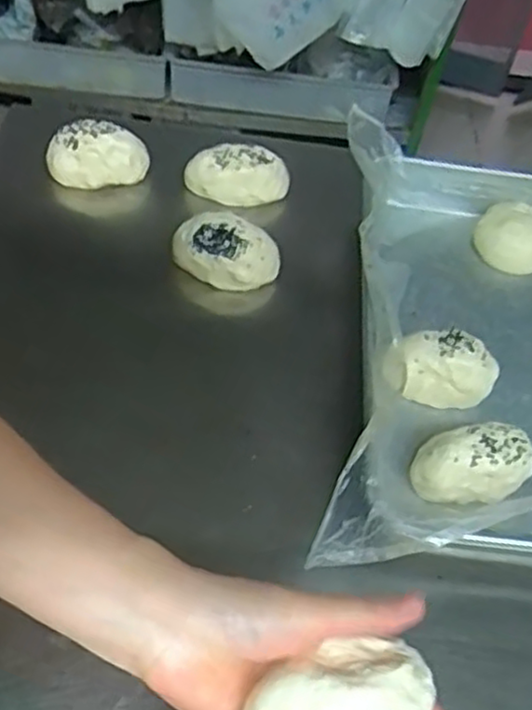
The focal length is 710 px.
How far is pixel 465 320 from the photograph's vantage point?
25.24 inches

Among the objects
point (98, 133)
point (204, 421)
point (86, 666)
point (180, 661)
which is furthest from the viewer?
point (98, 133)

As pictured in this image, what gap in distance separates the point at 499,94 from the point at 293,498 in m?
2.210

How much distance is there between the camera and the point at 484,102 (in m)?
2.438

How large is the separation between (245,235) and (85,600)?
0.379m

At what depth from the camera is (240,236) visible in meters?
0.614

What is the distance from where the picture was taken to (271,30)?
1.645 meters

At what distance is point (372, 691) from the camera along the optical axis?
0.291 meters

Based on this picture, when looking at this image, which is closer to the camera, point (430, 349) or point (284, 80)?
point (430, 349)

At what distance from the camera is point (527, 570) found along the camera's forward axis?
1.699 ft

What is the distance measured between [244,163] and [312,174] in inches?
5.50

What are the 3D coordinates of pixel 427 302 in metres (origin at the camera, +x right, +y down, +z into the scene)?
(0.145, -0.045, 0.652)

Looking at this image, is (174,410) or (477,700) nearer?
(477,700)

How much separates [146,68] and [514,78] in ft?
3.728

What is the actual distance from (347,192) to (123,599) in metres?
0.582

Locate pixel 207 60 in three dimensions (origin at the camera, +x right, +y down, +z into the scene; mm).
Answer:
(-154, -758, 1952)

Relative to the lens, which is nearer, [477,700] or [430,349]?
[477,700]

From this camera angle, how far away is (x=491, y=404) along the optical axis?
0.584 meters

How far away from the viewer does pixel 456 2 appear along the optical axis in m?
1.636

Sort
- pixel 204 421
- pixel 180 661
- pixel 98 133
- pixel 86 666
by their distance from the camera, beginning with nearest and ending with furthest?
pixel 180 661 → pixel 86 666 → pixel 204 421 → pixel 98 133

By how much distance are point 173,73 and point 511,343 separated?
1582 mm

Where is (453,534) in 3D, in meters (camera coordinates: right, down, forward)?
(0.120, 0.115, 0.444)

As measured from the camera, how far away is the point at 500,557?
514 millimetres
